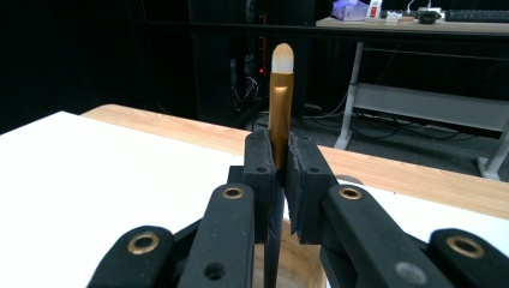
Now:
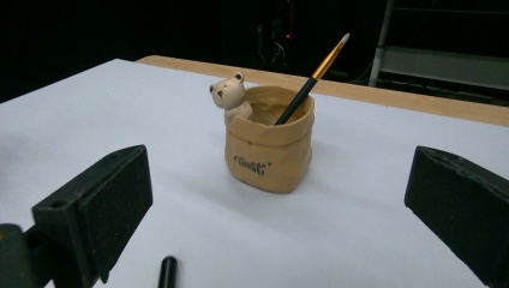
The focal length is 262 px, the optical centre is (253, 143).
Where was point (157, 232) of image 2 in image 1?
out of view
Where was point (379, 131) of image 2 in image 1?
hidden
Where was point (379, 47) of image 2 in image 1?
[352, 84]
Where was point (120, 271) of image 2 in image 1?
out of view
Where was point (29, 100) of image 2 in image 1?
out of view
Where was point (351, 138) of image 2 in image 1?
hidden
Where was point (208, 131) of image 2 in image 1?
hidden
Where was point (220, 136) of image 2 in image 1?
hidden
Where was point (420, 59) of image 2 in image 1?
[391, 96]
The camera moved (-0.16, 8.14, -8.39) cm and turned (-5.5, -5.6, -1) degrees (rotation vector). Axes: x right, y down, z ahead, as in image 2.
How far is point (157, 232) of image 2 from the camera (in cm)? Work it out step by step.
Match in image 1: out of view, so can't triangulate
Estimated depth ≈ 22.2 cm
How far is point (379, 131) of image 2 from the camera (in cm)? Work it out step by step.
Match in image 1: hidden, so can't triangulate
Estimated depth ≈ 31.5 cm
